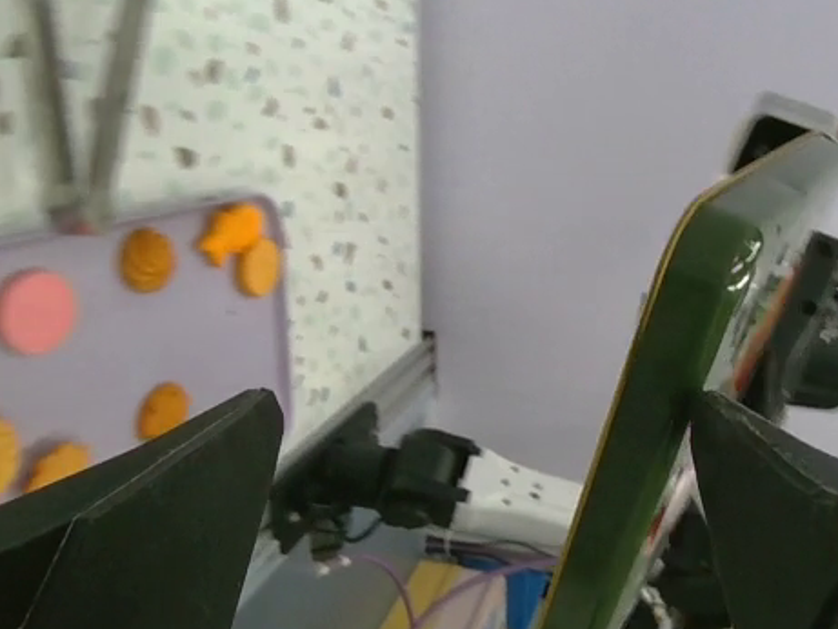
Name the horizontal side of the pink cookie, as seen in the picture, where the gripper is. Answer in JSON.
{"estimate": "right"}
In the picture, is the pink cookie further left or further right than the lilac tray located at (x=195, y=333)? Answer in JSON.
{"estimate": "left"}
